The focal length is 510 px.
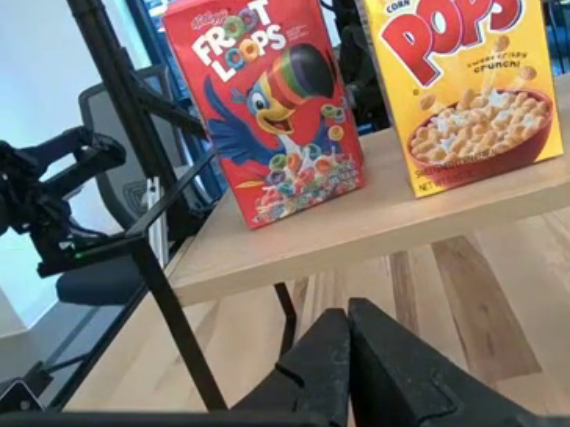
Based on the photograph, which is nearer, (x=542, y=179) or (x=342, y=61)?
(x=542, y=179)

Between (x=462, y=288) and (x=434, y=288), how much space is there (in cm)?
2.5

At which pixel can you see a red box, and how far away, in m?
(268,94), 0.269 m

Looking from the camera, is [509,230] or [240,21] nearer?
[240,21]

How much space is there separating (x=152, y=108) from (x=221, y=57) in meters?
0.528

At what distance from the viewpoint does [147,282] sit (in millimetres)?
256

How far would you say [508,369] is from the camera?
0.329 m

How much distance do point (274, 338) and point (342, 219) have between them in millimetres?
236

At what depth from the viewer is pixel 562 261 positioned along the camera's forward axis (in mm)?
418

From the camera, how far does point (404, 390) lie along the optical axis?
0.213 feet

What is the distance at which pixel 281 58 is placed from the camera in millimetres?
266

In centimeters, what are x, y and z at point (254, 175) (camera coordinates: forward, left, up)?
(27.8, 1.6, 2.0)

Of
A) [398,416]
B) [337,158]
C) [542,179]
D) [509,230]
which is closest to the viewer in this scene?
[398,416]

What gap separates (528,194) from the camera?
21.6 cm

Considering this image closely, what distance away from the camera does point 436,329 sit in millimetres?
396

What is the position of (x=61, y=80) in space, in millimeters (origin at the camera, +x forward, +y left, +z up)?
(3015, 1302, 774)

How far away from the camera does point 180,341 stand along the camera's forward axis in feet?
0.880

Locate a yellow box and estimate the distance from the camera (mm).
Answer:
[473, 64], 225 mm

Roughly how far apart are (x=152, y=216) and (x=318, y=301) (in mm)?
271
